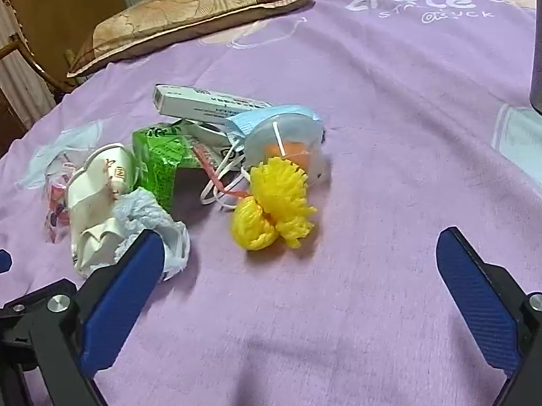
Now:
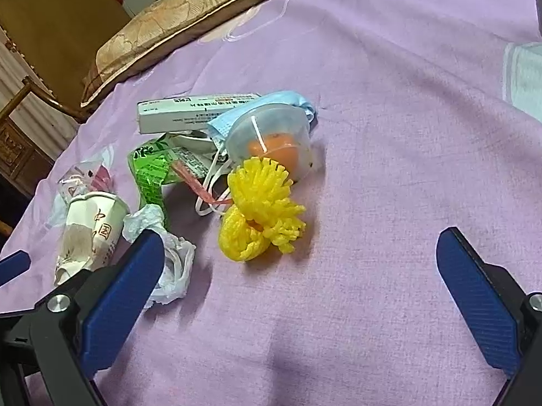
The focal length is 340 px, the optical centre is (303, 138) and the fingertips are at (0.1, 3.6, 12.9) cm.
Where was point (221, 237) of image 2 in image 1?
[235, 225]
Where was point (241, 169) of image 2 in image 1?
[265, 165]
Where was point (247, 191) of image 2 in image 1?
[271, 185]
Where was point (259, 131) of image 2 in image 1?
[279, 136]
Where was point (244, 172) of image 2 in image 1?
[268, 168]
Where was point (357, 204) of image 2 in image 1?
[361, 214]
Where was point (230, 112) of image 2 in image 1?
[248, 113]
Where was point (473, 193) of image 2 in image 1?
[462, 219]
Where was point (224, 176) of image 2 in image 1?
[233, 171]
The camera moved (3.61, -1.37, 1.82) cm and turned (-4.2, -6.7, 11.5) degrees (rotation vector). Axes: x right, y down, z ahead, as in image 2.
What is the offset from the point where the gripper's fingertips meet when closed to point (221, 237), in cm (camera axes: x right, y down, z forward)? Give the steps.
In image 1: (235, 225)
Lens distortion: small
Without the rotation = (235, 225) rotated by (4.2, 6.7, -11.5) degrees = (292, 206)
Shift in x = 292 - 221 = 71 px
Pixels from centre = 292 - 303 = -11 px
Depth = (focal length · move right - pixels from centre · move ahead) / shift = (340 · 3.61 - (-11) · 1.82) / 71 = (1227.4 - (-20.02)) / 71 = 1247.42 / 71 = 17.6 cm
Right of the camera ≈ -4.5 cm
Down from the camera ≈ 5.4 cm
Offset = (right, down, depth) - fingertips = (-4.5, 5.4, 17.6) - (0.1, 3.6, 12.9) = (-4.6, 1.8, 4.7) cm
Would the fingertips close on that exact spot? no
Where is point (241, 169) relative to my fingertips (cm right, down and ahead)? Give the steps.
In image 1: (265, 165)
Lens distortion: small
Without the rotation = (265, 165) rotated by (4.2, 6.7, -11.5) degrees = (308, 143)
Shift in x = 308 - 241 = 67 px
Pixels from centre = 308 - 303 = 5 px
Depth = (focal length · move right - pixels from centre · move ahead) / shift = (340 · 3.61 - 5 · 1.82) / 67 = (1227.4 - 9.1) / 67 = 1218.3 / 67 = 18.2 cm
Right of the camera = (x - centre x) · depth / focal length = (241 - 303) · 18.2 / 340 = -3.3 cm
Down from the camera = (y - centre y) · depth / focal length = (169 - 138) · 18.2 / 340 = 1.7 cm
Offset = (right, down, depth) - fingertips = (-3.3, 1.7, 18.2) - (0.1, 3.6, 12.9) = (-3.4, -1.9, 5.3) cm
Would the fingertips close on that exact spot? no
